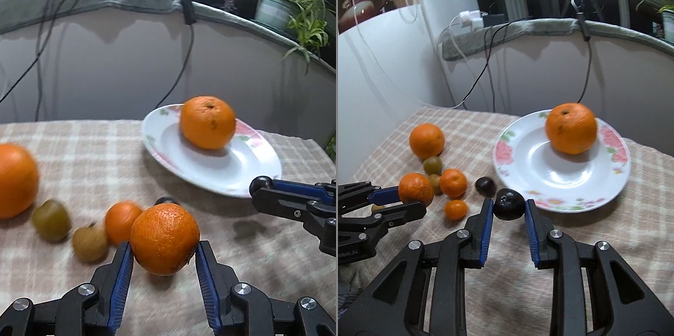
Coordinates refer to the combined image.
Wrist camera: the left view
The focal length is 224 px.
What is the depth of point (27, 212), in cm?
17.4
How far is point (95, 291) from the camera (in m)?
0.08
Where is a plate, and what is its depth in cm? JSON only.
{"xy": [227, 177], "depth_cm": 25.7}
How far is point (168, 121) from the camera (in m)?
0.28
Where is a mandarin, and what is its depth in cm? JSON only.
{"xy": [165, 235], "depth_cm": 10.3}
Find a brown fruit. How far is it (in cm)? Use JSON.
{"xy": [90, 244], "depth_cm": 15.0}
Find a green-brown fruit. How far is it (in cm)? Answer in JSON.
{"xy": [50, 221], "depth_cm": 15.2}
